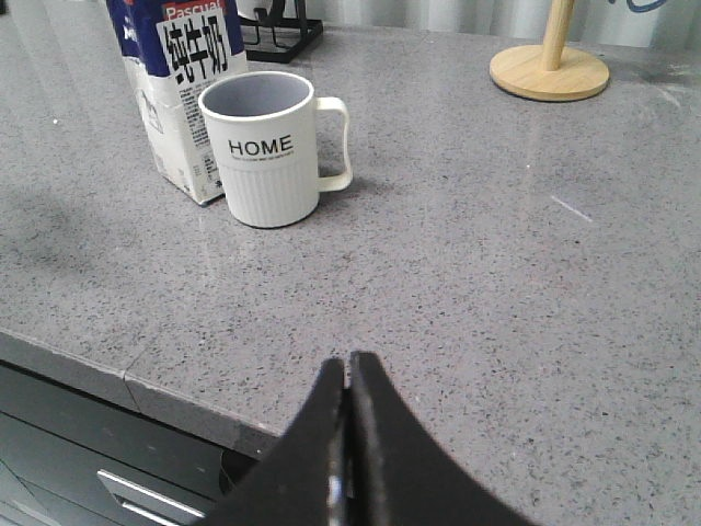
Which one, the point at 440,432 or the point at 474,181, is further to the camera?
the point at 474,181

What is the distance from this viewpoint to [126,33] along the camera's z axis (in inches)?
15.28

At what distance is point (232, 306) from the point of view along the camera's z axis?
362 mm

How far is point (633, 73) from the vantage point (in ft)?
1.993

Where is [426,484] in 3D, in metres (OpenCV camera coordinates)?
(0.010, 0.029, 0.068)

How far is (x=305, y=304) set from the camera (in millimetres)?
359

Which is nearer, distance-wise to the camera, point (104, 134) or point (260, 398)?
point (260, 398)

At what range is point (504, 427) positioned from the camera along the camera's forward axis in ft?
0.930

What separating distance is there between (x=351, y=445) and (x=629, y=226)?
14.88 inches

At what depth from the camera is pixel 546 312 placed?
1.124 ft

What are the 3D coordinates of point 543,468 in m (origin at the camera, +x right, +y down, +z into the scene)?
(0.096, 0.106, 0.266)

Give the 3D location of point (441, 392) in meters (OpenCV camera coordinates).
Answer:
(0.053, 0.079, 0.301)

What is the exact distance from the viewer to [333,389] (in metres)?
0.096

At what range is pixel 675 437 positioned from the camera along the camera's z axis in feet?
0.900

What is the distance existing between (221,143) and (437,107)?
0.276m

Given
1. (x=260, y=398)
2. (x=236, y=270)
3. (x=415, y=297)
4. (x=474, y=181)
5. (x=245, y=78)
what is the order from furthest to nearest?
(x=474, y=181), (x=245, y=78), (x=236, y=270), (x=415, y=297), (x=260, y=398)

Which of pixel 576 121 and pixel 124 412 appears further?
pixel 576 121

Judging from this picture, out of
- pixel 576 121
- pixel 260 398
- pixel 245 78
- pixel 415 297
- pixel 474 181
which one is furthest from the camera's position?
pixel 576 121

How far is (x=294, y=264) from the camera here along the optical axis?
39.0 centimetres

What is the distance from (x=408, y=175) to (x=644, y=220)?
18.7 centimetres

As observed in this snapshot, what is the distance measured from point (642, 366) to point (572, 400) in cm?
5.1

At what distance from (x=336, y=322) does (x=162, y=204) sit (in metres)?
0.206

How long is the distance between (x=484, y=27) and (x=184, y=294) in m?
0.572
